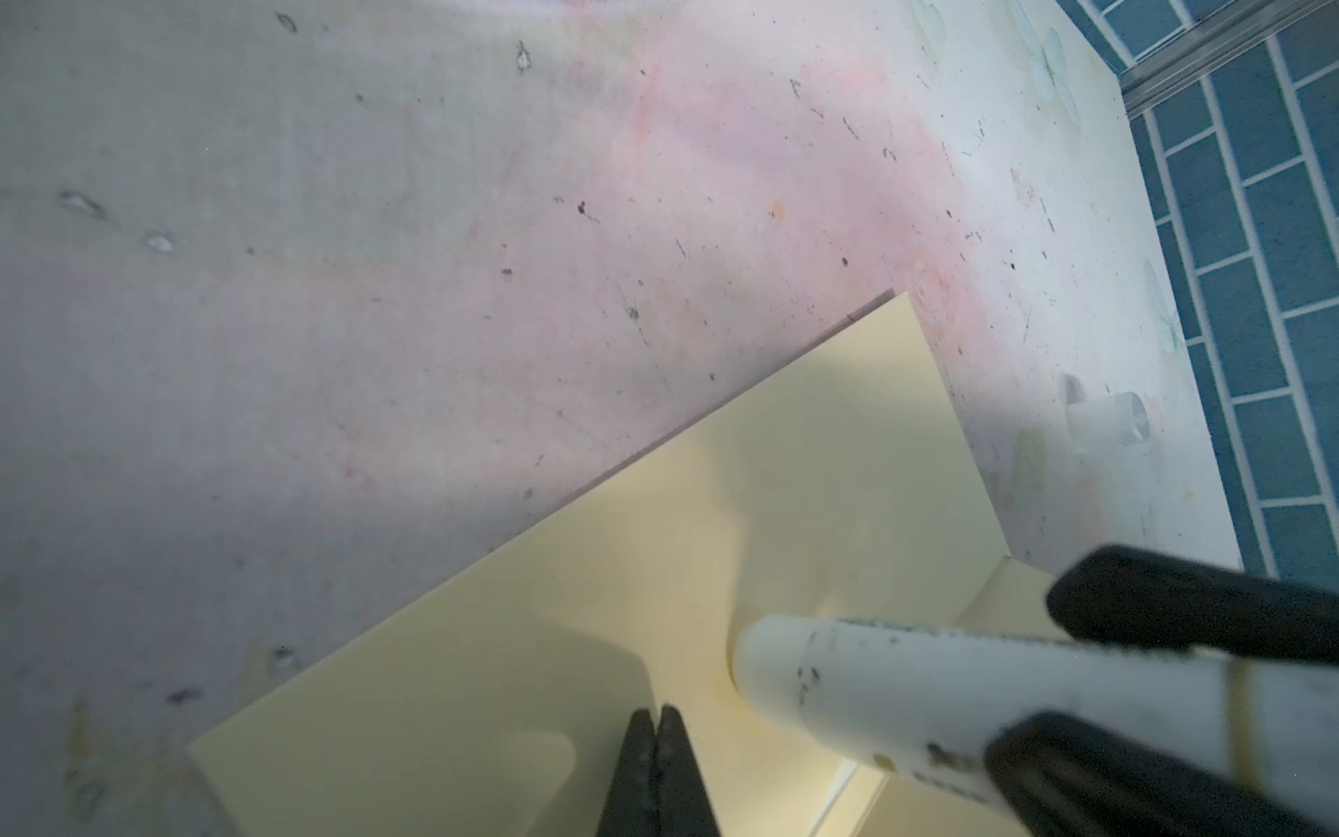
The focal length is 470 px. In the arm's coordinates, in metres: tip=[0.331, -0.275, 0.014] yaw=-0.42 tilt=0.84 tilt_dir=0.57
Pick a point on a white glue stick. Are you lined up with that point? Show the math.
White glue stick: at (904, 695)
Going straight down, the gripper lands at: (630, 720)
Error right in the image ~ 0.026 m
Error up in the image ~ 0.011 m
Image right, in the arm's axes = (cos(yaw), sin(yaw)) = (cos(-0.42), sin(-0.42)) = (0.913, -0.408)
Image up, in the arm's axes = (-sin(yaw), cos(yaw)) = (0.408, 0.913)
Move = error right * image right + error up * image up = 0.026 * (0.913, -0.408) + 0.011 * (0.408, 0.913) = (0.028, -0.001) m
Target = tip + move = (0.331, -0.275) + (0.028, -0.001) = (0.359, -0.276) m
Length of the move = sqrt(0.028**2 + (-0.001)**2) = 0.028 m
Lined up (within 0.02 m)? 0.028 >= 0.02, so no
